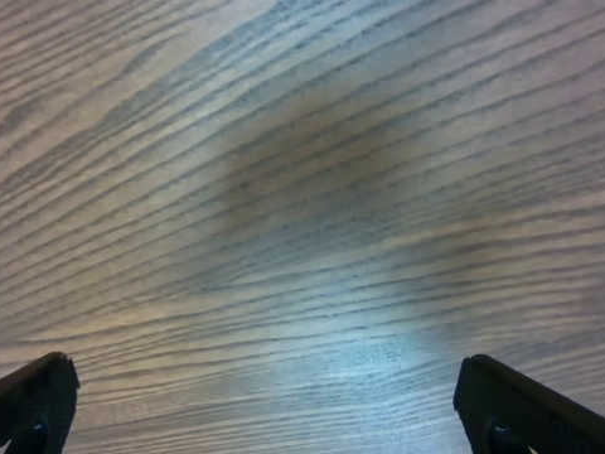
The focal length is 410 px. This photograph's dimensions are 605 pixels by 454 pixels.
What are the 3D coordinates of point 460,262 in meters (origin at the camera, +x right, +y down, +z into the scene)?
(0.075, 0.017, 0.202)

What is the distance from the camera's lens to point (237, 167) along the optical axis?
0.637 ft

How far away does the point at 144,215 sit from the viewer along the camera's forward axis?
0.672ft

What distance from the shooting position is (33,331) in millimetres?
233

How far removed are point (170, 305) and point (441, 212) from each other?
0.148 meters

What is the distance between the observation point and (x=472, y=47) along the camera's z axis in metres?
0.173

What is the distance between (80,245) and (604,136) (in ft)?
0.831

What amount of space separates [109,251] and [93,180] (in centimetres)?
3.9

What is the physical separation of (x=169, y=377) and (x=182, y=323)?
39mm

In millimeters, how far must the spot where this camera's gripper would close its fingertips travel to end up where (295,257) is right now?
114

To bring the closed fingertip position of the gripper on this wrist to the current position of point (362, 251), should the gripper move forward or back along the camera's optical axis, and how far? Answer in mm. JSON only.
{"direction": "forward", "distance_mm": 109}

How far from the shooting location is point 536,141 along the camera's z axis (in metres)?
0.183

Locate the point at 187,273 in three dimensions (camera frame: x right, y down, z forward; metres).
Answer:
(-0.062, 0.024, 0.213)

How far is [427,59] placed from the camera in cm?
17.5

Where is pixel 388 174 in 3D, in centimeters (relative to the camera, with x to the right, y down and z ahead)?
(3.9, -2.4, 19.1)

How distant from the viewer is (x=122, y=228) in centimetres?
20.8

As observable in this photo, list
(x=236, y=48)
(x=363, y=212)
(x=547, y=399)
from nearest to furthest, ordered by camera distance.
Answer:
(x=547, y=399), (x=236, y=48), (x=363, y=212)

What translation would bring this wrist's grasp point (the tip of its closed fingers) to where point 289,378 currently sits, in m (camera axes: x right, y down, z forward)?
(0.001, 0.051, 0.136)

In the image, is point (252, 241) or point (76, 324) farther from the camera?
point (76, 324)

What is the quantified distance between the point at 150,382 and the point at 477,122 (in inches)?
8.80

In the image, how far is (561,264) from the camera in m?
0.200

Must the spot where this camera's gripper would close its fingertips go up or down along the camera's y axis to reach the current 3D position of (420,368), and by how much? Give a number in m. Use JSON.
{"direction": "down", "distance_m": 0.041}

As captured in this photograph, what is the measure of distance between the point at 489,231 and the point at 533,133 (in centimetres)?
4.6

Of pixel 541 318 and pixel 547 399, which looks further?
pixel 541 318

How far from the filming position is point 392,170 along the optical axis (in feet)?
0.625

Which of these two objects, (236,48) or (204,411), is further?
(204,411)

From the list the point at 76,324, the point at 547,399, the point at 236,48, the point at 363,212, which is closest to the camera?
the point at 547,399
